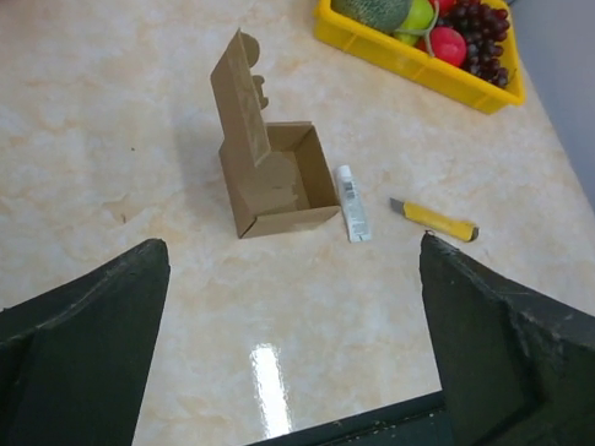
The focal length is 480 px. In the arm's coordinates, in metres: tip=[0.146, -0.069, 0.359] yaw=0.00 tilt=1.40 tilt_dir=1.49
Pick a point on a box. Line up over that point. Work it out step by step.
Box: at (277, 207)
Going straight down, the gripper lands at: (138, 381)
Offset right in the image ~ 0.102 m
Offset up in the image ~ 0.161 m
Image right, in the arm's axes = (cos(yaw), sin(yaw)) = (cos(0.00), sin(0.00)) = (1.000, 0.000)
Image up, in the arm's axes = (-sin(yaw), cos(yaw)) = (0.000, 1.000)
Move = offset right * image right + offset up * image up = 0.102 * (1.000, 0.000) + 0.161 * (0.000, 1.000) = (0.102, 0.161) m
New position = tip + move = (0.146, -0.069) + (0.102, 0.161) = (0.248, 0.092) m
Length of the move = sqrt(0.102**2 + 0.161**2) = 0.191 m
Already lined up (within 0.02 m)? 0.191 >= 0.02, so no
